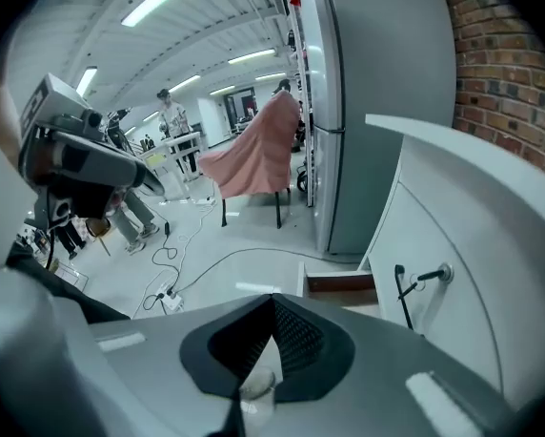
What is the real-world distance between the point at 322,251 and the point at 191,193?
206.1cm

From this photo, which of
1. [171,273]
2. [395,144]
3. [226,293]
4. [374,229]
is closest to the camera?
[395,144]

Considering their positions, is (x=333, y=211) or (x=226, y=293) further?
(x=226, y=293)

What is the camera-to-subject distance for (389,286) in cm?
18.9

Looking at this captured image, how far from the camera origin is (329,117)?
39.9 centimetres

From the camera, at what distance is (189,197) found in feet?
6.238

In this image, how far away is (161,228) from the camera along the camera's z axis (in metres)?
1.402

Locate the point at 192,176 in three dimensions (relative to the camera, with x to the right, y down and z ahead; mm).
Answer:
(-1537, -832, 2532)

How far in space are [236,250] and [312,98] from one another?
3.562ft

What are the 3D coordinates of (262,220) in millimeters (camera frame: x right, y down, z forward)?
(-86, 20, 1223)

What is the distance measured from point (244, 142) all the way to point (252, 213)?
27.29 inches

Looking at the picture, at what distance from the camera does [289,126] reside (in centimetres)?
78.5

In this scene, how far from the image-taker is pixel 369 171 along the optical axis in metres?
0.487

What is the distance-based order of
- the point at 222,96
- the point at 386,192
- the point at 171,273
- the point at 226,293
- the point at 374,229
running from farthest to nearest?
the point at 222,96
the point at 171,273
the point at 226,293
the point at 374,229
the point at 386,192

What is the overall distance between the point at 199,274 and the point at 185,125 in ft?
8.449

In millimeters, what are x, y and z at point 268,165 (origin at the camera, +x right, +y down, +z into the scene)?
(-27, -330, 867)

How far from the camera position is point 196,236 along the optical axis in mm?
1198

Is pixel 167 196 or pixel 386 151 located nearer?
pixel 386 151

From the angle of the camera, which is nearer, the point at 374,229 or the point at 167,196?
the point at 374,229

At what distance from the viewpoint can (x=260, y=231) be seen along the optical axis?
3.686 ft

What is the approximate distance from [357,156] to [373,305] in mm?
499

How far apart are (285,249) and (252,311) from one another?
881 mm

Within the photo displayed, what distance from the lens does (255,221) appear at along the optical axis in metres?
1.229
